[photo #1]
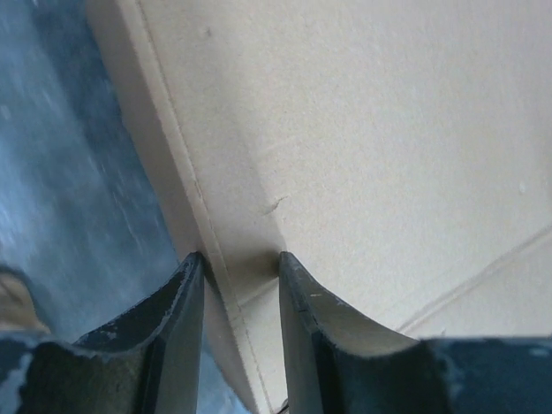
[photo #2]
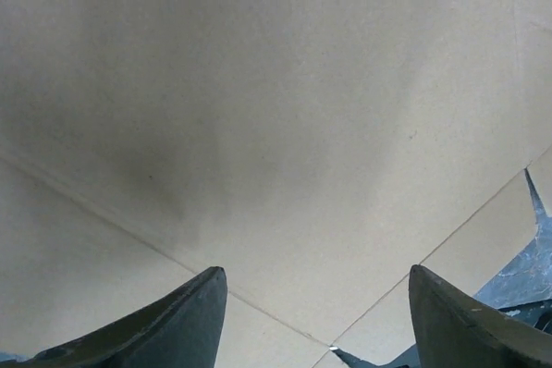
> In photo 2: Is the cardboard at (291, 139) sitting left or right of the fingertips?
left
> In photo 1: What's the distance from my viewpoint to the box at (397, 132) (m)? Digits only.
0.162
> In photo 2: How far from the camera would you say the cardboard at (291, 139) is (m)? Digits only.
0.174
